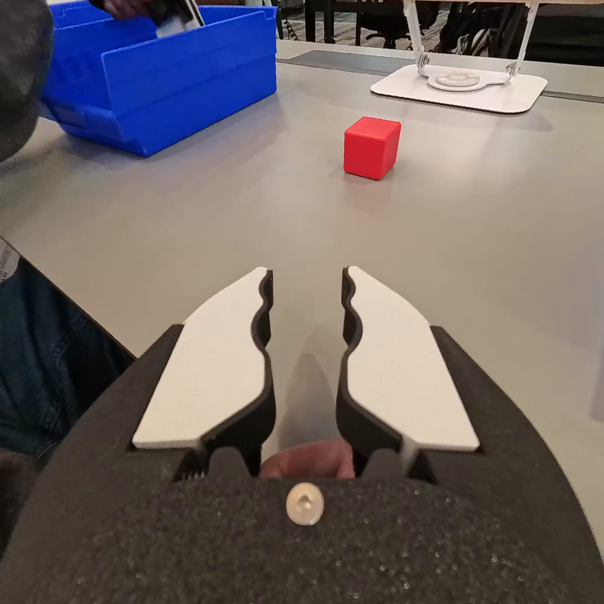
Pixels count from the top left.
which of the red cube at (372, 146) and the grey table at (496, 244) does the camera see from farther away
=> The red cube.
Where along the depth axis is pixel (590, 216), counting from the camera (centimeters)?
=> ~23.9 centimeters.
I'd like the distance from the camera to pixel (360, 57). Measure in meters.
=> ~0.605 meters.
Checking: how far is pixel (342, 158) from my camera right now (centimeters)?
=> ~33.3 centimeters.
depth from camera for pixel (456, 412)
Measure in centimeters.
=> ~6.8 centimeters.
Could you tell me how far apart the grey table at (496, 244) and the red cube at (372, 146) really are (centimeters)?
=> ~13.9 centimeters.
